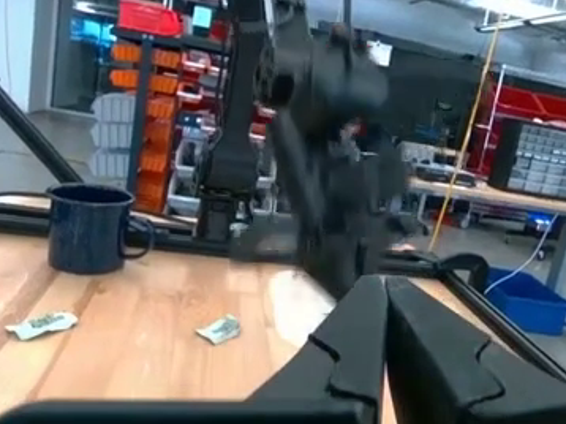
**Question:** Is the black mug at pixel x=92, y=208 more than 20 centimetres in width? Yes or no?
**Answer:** no

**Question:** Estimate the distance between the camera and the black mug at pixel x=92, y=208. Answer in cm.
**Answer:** 58.3

